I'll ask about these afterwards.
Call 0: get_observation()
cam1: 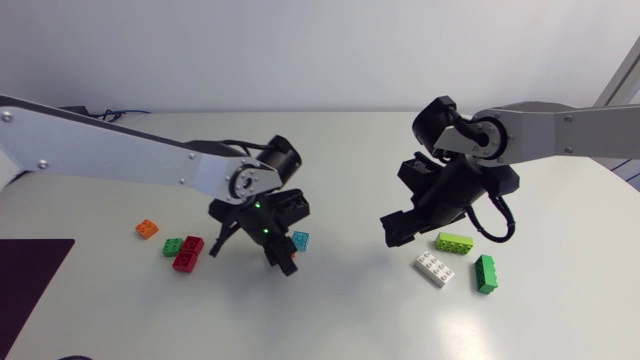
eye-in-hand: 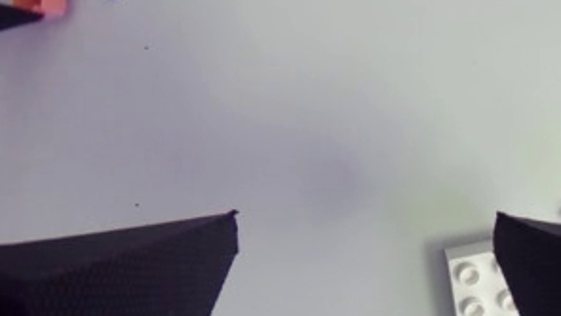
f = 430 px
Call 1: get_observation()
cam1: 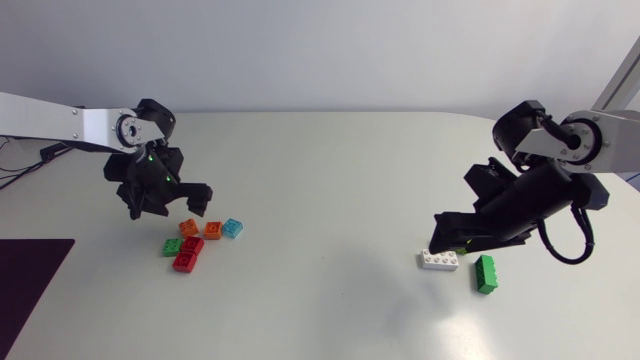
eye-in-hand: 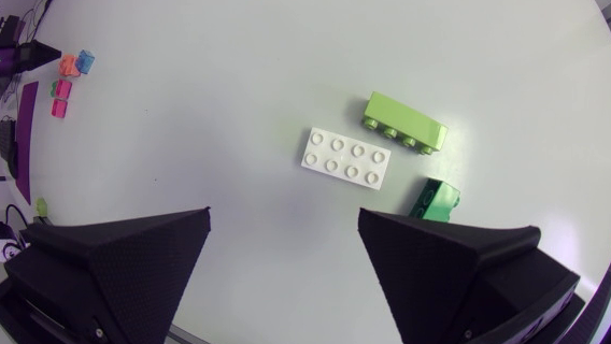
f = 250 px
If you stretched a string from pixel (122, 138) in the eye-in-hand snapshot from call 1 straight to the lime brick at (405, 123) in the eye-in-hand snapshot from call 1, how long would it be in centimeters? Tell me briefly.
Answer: Roughly 30.8 centimeters.
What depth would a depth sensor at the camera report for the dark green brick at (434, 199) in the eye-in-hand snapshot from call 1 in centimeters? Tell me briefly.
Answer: Somewhere near 16.0 centimeters.
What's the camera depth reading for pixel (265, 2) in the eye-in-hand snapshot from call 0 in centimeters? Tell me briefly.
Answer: I'd say 19.8 centimeters.
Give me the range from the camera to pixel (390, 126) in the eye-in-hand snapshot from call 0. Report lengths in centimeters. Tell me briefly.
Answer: I'd estimate 18.4 centimeters.
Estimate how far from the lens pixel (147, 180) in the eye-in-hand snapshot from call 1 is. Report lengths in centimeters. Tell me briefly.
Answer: 23.5 centimeters from the camera.
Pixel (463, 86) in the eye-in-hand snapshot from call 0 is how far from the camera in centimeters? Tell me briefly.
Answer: Estimated at 17.4 centimeters.
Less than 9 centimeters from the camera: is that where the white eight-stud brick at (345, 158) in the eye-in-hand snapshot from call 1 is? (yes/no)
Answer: No.
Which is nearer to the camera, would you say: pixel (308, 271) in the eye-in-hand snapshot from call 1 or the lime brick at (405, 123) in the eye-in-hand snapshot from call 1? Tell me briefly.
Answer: the lime brick at (405, 123) in the eye-in-hand snapshot from call 1
